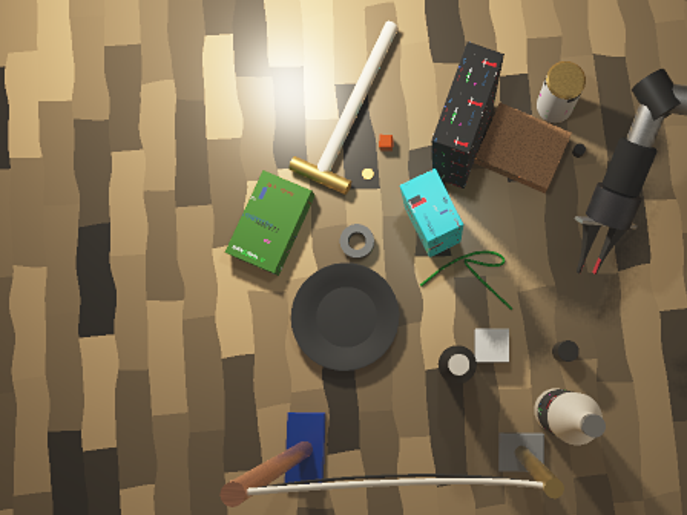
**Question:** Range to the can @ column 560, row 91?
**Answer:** 1.11 m.

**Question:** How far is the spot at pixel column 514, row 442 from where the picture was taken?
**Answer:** 1.13 m.

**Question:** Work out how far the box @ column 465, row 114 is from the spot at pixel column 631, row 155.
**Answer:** 0.25 m.

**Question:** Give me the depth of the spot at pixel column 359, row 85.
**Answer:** 1.26 m.

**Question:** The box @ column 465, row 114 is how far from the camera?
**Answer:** 1.03 m.

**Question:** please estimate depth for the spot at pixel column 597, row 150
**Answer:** 1.20 m.

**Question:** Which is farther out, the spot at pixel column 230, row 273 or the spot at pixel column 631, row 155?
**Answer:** The spot at pixel column 230, row 273.

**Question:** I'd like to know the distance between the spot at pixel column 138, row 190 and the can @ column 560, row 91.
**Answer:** 0.76 m.

